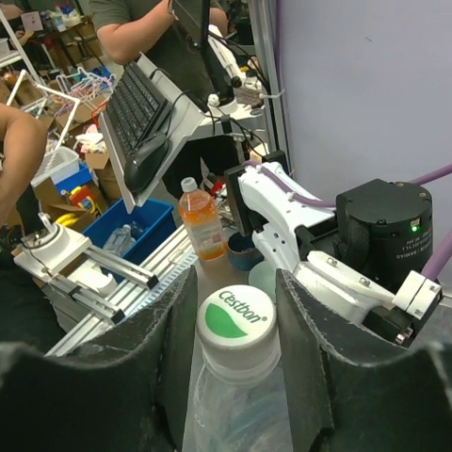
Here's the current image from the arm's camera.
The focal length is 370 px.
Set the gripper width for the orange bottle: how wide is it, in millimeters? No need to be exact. about 76mm
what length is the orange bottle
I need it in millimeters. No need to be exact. about 199mm
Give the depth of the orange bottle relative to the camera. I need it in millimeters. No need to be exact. about 785mm
